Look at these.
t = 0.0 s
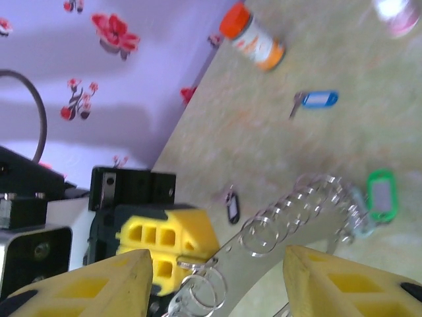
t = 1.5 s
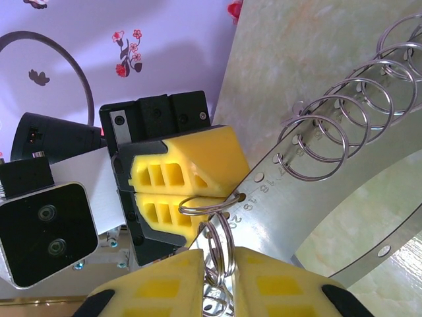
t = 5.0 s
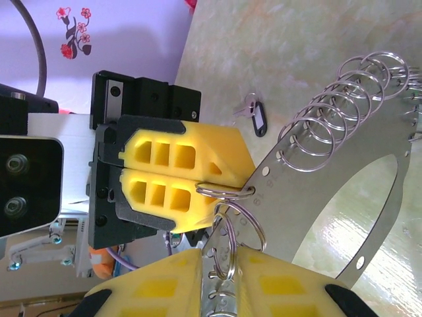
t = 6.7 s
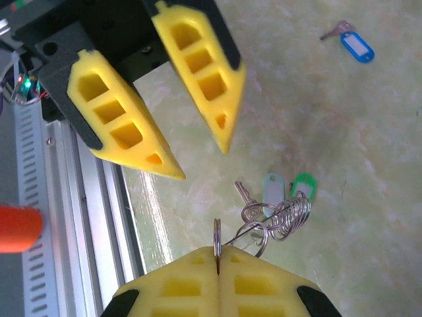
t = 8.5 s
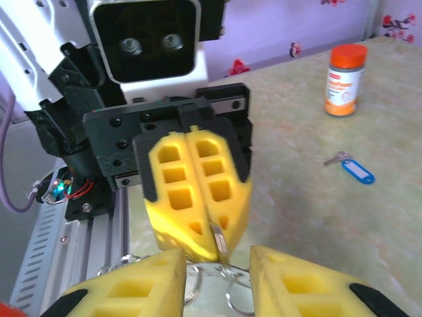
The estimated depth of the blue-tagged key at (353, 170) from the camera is 349 mm.
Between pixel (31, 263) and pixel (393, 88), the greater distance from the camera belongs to pixel (393, 88).
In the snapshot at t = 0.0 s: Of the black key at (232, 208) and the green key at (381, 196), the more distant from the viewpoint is the black key.
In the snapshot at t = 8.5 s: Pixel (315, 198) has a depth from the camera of 331 mm.
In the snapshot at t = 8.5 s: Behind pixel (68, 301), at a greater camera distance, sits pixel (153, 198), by 54 mm.
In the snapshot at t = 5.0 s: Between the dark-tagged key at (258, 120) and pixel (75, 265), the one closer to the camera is the dark-tagged key at (258, 120).
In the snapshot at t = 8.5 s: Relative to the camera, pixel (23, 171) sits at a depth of 493 mm.
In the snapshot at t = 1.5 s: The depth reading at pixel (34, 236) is 120 mm.
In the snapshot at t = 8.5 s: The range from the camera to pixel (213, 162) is 126 mm.
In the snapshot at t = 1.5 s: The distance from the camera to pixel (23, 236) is 117 mm.
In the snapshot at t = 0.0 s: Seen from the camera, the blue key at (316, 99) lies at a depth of 329 mm.
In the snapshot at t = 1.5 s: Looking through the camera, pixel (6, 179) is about 120 mm away.
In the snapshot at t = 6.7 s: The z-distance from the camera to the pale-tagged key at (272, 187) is 275 mm.
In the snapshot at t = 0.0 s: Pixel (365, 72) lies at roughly 296 mm from the camera.
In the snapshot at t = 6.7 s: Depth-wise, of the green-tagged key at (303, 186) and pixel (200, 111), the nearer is pixel (200, 111).
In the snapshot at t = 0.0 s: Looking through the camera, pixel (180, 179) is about 531 mm away.
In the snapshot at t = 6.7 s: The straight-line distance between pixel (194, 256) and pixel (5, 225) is 277 mm.
